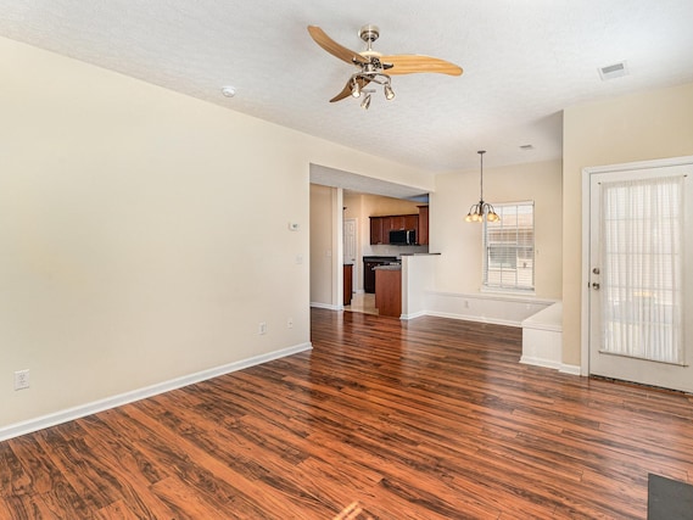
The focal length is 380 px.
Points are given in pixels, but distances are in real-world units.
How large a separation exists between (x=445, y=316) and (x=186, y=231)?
508 cm

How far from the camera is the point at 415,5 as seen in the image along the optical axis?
2.24 m

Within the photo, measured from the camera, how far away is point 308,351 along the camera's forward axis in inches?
193

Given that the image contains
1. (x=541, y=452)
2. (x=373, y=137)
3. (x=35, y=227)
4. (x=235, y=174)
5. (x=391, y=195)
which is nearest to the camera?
(x=541, y=452)

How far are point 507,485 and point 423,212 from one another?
630 centimetres

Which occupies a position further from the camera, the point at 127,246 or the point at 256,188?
the point at 256,188

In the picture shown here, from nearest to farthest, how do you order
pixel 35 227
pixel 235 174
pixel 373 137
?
pixel 35 227, pixel 235 174, pixel 373 137

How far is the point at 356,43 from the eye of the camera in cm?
266

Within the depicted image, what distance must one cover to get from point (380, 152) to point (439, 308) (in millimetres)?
3299

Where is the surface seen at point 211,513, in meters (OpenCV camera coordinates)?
(-0.69, 1.30, 1.98)

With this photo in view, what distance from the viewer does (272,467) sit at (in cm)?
237

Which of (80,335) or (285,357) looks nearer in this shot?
(80,335)

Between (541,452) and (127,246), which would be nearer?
(541,452)

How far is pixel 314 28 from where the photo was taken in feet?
6.76

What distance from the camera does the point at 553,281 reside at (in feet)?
20.3

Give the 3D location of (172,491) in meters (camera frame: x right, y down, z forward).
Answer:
(-0.97, 1.30, 2.17)

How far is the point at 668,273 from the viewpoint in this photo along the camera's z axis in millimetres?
3384

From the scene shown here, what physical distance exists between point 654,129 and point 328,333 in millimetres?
4647

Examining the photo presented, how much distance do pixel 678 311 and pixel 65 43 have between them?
546cm

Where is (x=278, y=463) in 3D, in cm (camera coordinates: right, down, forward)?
(-43, 128, 241)

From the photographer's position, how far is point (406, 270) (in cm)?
692

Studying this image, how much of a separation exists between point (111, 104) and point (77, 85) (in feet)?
0.80

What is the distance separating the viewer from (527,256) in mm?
6451
